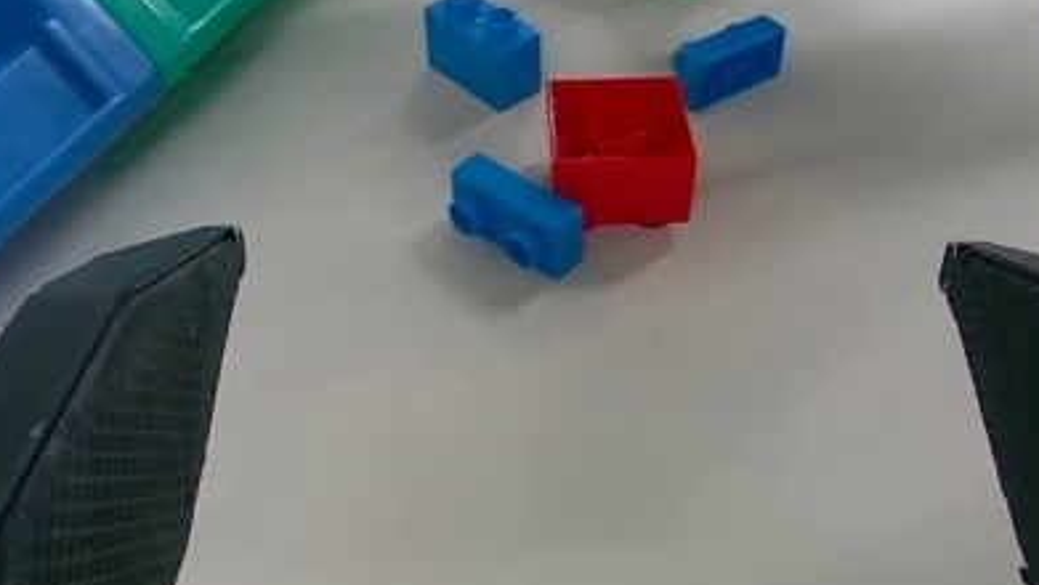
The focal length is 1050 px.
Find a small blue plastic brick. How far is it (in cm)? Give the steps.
Location: (532, 224)
Opposite edges: (452, 184), (581, 252)
Apparent size = √((581 - 452)² + (252 - 184)²) = 146 px
True size ≈ 3.3 cm
Distance = focal length · true size / apparent size = 1050 · 3.3 / 146 = 23.7 cm
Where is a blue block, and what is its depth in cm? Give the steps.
Location: (734, 59)
Opposite edges: (721, 29), (745, 88)
Apparent size = √((745 - 721)² + (88 - 29)²) = 64 px
True size ≈ 1.7 cm
Distance = focal length · true size / apparent size = 1050 · 1.7 / 64 = 27.9 cm
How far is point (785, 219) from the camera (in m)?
0.24
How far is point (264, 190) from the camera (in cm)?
25.5
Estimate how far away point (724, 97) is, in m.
0.28
